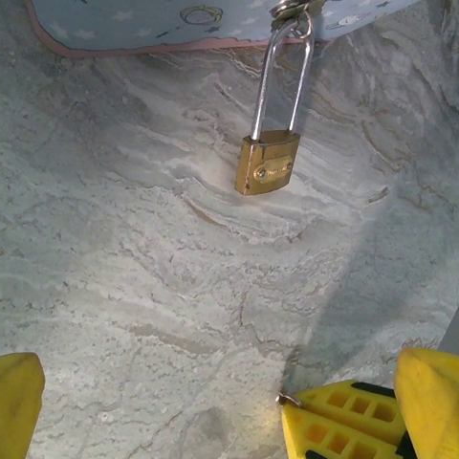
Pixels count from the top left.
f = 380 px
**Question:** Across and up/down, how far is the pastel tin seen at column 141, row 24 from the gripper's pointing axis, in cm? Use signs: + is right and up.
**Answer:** [-2.4, 8.0]

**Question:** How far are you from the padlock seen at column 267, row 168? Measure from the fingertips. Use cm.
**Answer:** 10.1

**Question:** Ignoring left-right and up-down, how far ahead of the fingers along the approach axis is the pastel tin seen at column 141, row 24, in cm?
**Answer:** 6.6

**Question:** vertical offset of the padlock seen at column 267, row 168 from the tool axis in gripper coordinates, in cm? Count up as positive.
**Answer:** 2.4

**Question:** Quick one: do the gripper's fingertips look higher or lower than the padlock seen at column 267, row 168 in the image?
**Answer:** lower

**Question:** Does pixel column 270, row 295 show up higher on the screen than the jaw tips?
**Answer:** yes

